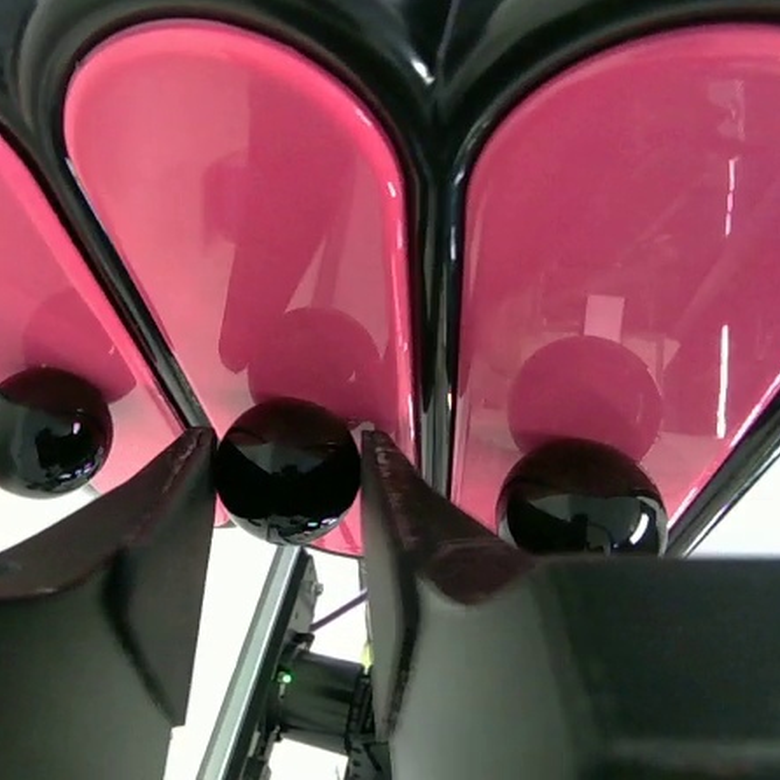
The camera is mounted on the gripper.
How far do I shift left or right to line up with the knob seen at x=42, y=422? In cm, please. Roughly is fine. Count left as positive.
5

